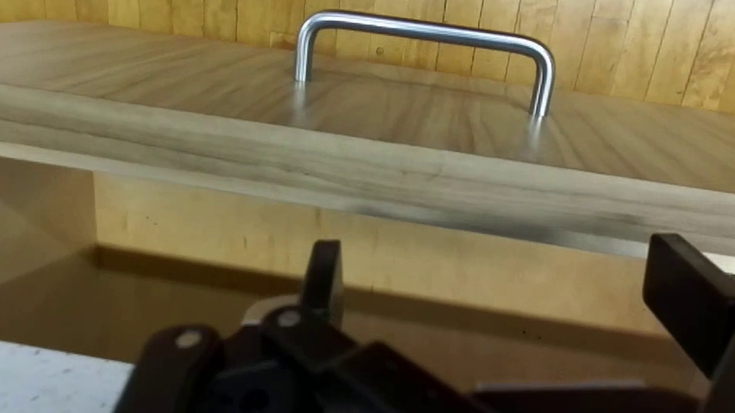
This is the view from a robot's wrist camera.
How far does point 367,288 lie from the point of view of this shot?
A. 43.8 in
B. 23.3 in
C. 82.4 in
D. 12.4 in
D

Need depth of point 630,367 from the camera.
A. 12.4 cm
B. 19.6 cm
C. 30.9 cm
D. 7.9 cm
C

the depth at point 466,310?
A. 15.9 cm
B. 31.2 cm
B

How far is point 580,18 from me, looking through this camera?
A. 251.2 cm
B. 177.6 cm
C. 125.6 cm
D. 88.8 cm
D

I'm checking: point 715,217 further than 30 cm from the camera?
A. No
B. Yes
A

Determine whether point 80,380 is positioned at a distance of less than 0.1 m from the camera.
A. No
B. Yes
A

